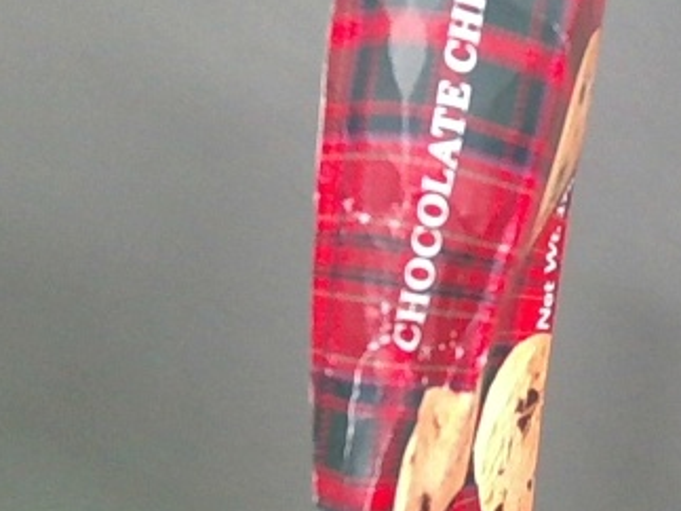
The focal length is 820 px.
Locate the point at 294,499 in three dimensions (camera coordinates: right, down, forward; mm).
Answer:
(-28, 153, 515)

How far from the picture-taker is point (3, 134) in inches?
22.76

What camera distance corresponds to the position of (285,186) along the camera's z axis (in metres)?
0.517

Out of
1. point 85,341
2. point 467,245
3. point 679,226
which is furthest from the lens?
point 85,341

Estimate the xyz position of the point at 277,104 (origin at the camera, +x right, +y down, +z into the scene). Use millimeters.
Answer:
(-37, -91, 518)

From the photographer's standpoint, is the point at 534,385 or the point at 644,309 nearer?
the point at 534,385

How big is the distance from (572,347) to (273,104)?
234 mm

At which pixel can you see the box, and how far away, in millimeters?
(458,167), 105 millimeters

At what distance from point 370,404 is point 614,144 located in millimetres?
387

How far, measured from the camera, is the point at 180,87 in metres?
0.538

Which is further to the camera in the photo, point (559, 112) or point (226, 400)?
point (226, 400)

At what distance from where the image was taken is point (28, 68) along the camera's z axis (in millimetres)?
571

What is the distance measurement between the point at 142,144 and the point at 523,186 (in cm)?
46.6

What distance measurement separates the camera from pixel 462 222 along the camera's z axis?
10.6 centimetres

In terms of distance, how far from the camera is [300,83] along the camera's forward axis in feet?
1.683

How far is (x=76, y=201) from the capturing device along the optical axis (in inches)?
22.12

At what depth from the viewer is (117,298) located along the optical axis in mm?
554

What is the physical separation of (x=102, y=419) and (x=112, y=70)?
22.4 cm
